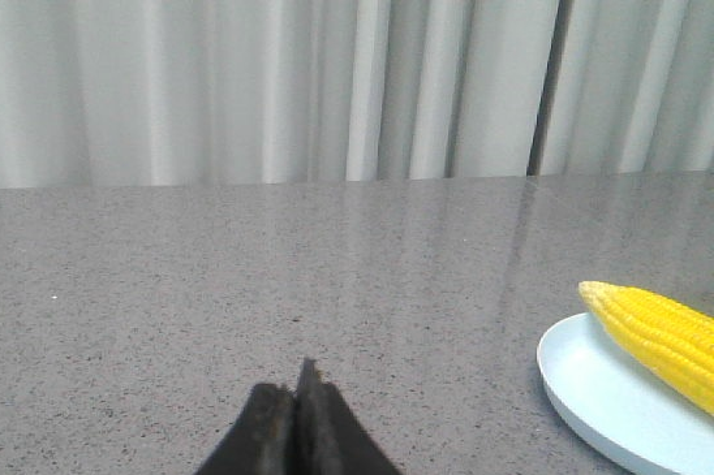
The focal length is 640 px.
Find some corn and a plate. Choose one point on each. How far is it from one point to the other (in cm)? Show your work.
Corn: at (666, 335), depth ≈ 39.3 cm
Plate: at (607, 397), depth ≈ 39.7 cm
Offset in the image plane ≈ 5.2 cm
Depth offset = 39.7 - 39.3 = 0.4 cm
Straight-line distance = √(offset in the image plane² + depth offset²) = √(5.2² + 0.4²) = 5.2 cm
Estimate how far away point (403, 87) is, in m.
0.785
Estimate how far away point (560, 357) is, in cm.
42.7
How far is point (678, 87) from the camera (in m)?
0.839
